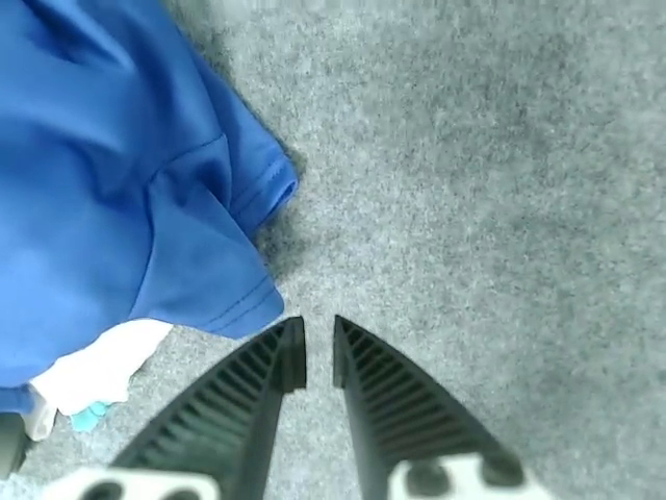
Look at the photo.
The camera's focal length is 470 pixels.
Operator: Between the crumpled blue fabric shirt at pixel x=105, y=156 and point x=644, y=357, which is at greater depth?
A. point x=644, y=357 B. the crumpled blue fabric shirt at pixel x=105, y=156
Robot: A
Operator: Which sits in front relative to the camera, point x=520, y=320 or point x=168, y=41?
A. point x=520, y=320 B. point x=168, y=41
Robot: B
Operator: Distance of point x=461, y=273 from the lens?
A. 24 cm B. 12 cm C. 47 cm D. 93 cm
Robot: A
